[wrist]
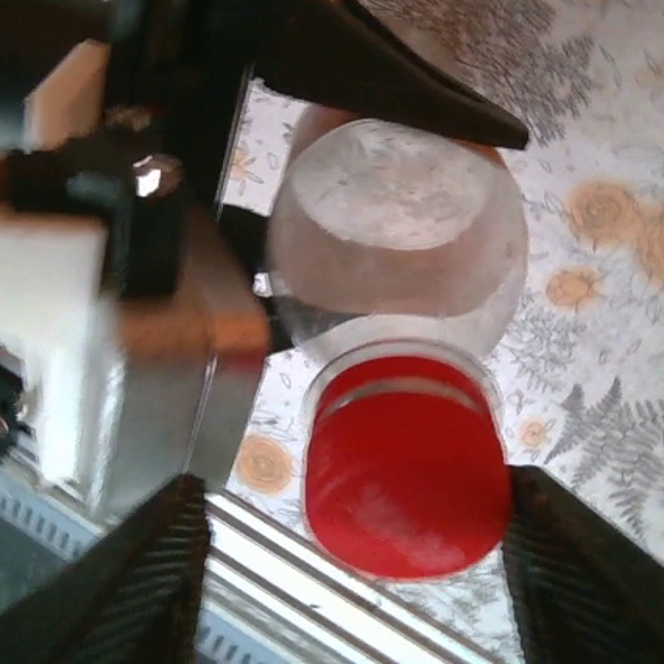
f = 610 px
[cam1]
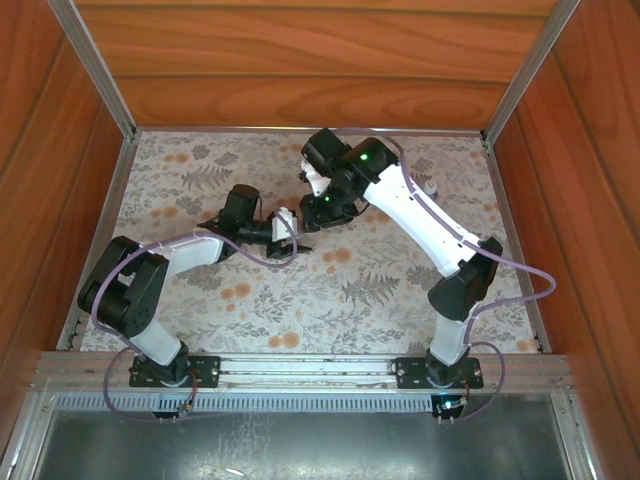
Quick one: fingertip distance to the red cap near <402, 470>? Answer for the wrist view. About 0.6 inches
